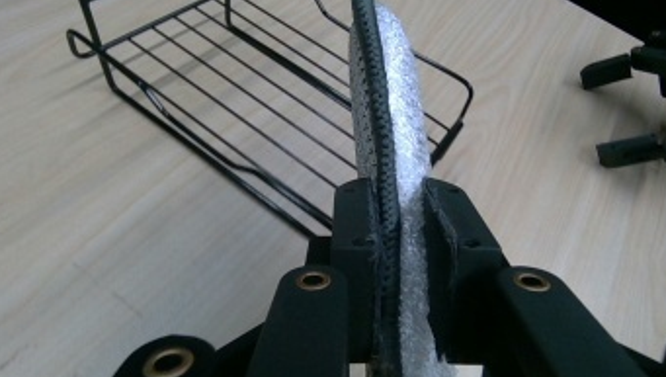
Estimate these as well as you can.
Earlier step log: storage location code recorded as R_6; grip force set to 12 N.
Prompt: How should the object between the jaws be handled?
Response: It should be held with gentle, even pressure to avoid creasing or crushing it.

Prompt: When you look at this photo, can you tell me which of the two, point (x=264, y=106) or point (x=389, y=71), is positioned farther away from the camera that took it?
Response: point (x=264, y=106)

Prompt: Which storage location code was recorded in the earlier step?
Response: Code R_6

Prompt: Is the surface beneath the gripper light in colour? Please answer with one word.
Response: Yes

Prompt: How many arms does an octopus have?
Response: An octopus has eight arms.

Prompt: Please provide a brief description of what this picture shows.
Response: A black gripper holds a thin item with a dark textured side and a shiny, silvery-white side, above a pale wood-grain surface on which a black wire rack rests.

